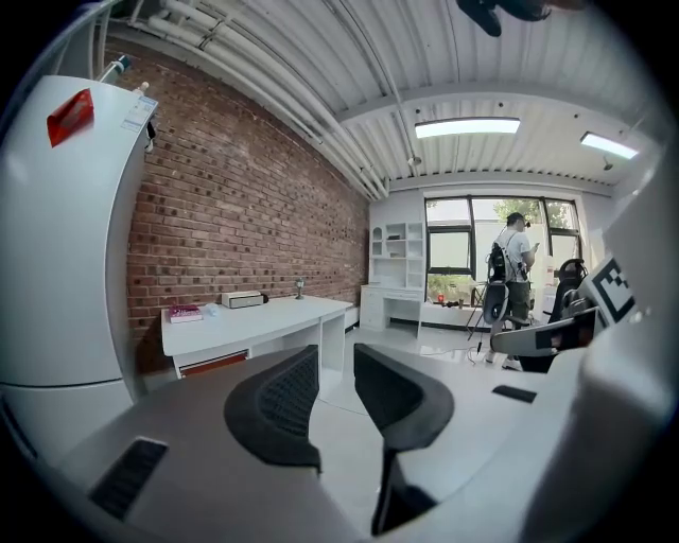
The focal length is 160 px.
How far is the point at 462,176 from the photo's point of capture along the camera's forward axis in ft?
7.810

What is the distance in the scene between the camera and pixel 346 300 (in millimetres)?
2594

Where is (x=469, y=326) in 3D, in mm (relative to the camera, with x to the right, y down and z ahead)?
(2416, 1051, 2379)

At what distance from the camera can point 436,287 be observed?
119.35 inches

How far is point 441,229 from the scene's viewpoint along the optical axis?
2984mm

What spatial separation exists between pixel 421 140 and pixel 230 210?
2624 millimetres

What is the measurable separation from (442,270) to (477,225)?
122.6 centimetres

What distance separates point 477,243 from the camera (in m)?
2.631

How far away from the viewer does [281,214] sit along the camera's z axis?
1419mm

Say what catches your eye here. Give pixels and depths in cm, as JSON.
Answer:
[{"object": "desk", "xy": [266, 317], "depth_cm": 82.0}]

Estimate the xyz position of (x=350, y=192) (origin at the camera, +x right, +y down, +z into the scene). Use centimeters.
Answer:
(21.5, -133.8, 262.6)

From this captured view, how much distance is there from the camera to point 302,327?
92.7 centimetres

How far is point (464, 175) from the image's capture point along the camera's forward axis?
2358 mm

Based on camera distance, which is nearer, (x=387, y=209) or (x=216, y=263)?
(x=216, y=263)

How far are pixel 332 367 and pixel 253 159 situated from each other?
6.522 feet

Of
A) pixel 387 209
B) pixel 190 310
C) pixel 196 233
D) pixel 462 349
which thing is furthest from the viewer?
pixel 387 209

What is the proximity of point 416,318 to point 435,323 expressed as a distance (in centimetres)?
40.0

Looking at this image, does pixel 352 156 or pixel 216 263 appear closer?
pixel 216 263
